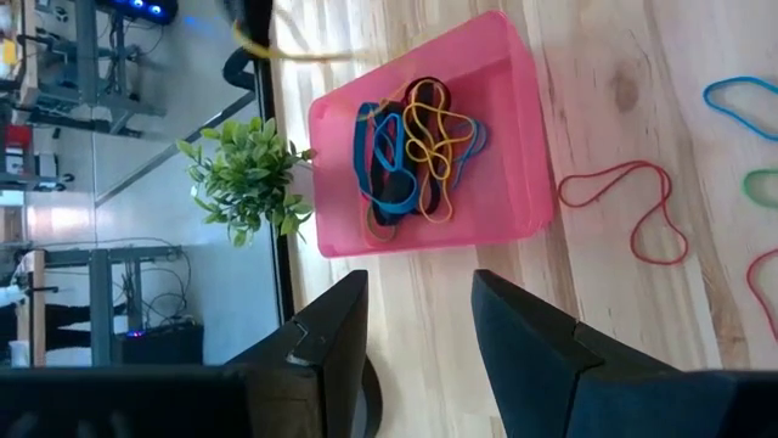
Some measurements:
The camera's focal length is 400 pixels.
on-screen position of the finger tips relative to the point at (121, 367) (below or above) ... above
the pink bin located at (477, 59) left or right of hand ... right
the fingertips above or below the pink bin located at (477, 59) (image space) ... below
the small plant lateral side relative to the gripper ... left
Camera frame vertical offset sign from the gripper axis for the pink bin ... up
